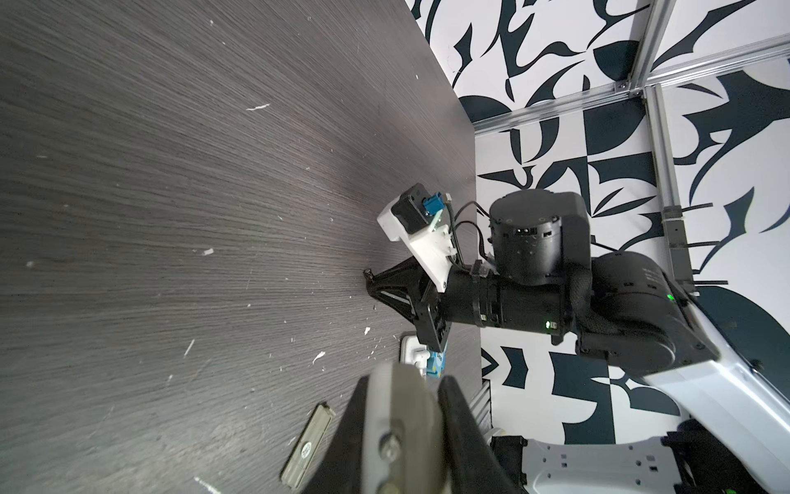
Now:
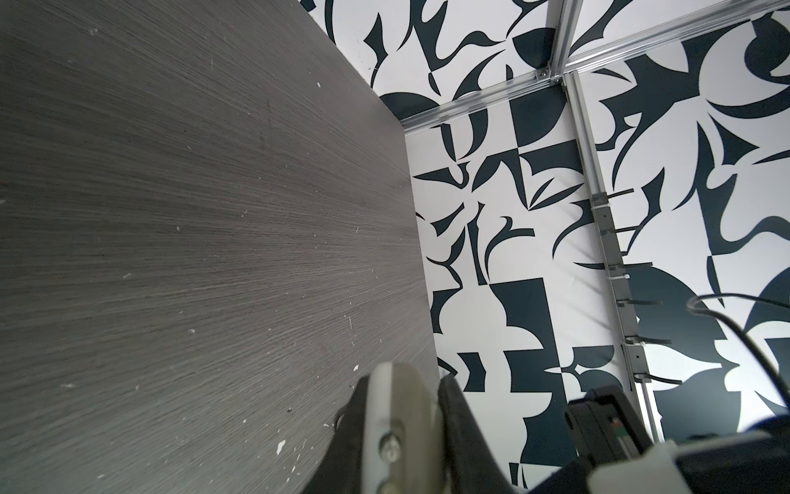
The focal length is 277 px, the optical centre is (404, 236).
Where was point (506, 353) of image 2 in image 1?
[552, 355]
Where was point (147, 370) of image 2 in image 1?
[309, 231]
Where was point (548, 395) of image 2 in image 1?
[593, 405]
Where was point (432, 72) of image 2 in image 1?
[510, 78]
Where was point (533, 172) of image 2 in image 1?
[601, 180]
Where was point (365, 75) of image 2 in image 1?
[449, 77]
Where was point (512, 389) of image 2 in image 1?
[554, 391]
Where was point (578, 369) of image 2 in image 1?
[629, 384]
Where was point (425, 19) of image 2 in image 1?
[511, 29]
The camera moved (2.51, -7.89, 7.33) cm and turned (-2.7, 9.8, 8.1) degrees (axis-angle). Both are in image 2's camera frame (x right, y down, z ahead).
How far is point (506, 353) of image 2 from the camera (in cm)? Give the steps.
Same point in image 1: (552, 355)
Lens distortion: small
With the camera's turn undone = (552, 355) rotated by (2.7, -9.8, -8.1) degrees = (507, 315)
Shift in y = 315 − 353 = -38 px
Pixels from centre = 315 − 236 = 79 px
Depth = (focal length × move down − pixels from centre × move ahead) / shift = (277 × (-7.89) − 79 × 7.33) / (-38) = (-2185.53 − 579.07) / (-38) = -2764.6 / (-38) = 72.8 cm
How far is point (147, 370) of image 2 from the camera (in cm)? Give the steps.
Same point in image 1: (309, 231)
Lens distortion: small, but non-square pixels can throw off triangulation
Depth by eye ≈ 17.4 cm
